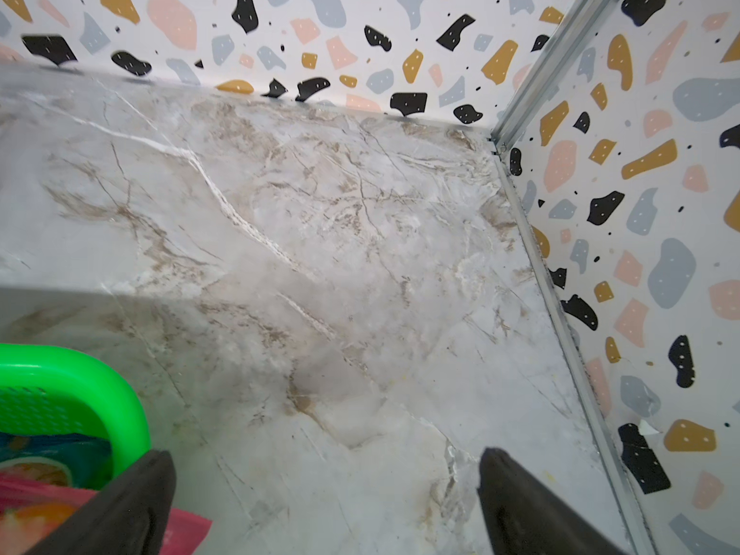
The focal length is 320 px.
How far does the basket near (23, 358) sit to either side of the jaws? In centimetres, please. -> Roughly 16.1 cm to the left.
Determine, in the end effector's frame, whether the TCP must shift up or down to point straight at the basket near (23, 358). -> Go down.
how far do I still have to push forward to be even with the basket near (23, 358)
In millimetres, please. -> About 71 mm, forward only.
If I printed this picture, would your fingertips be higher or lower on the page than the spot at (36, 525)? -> The fingertips are higher in the picture.
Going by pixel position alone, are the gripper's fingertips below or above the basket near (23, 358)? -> In the photo, the gripper's fingertips are below the basket near (23, 358).
